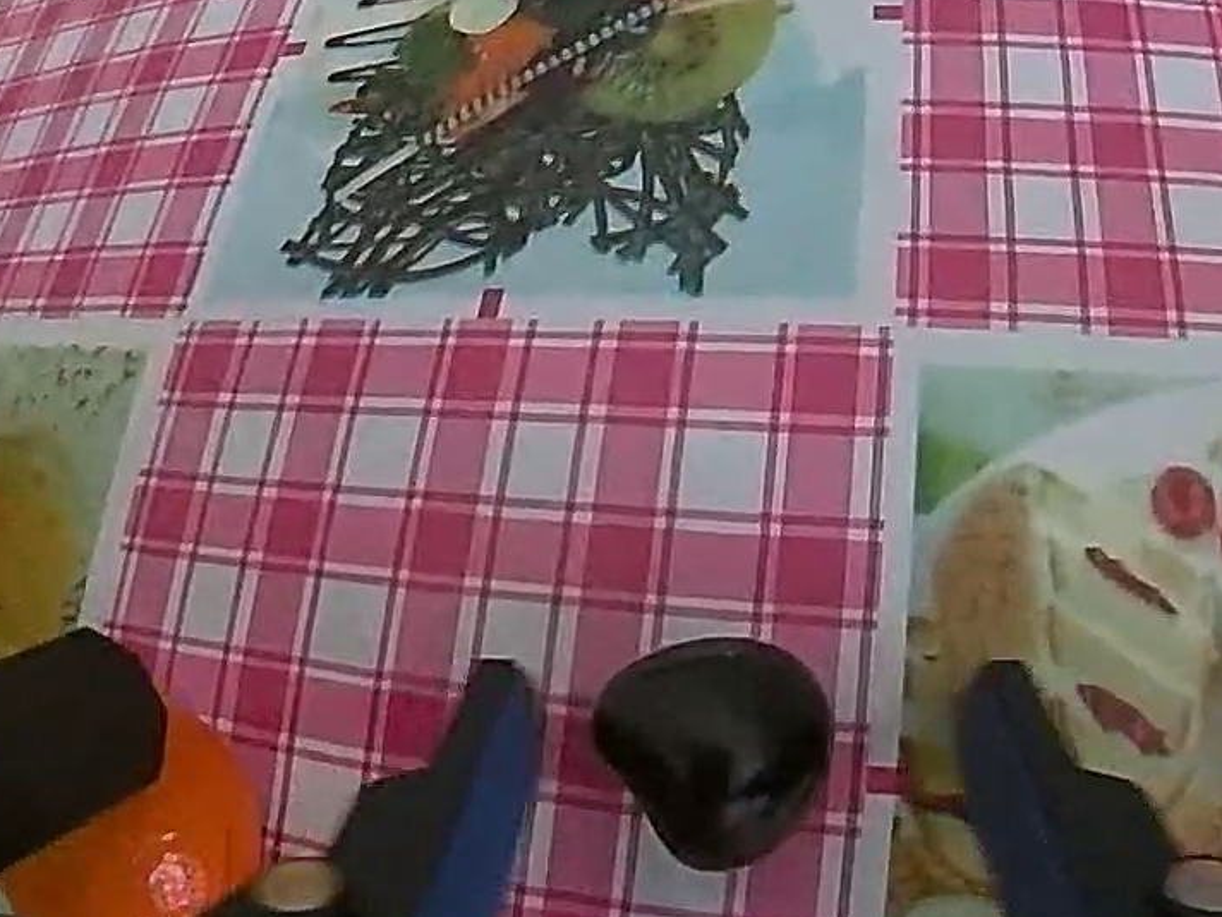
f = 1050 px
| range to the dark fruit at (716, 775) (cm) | 10.7 |
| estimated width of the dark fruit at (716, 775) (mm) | 25 |
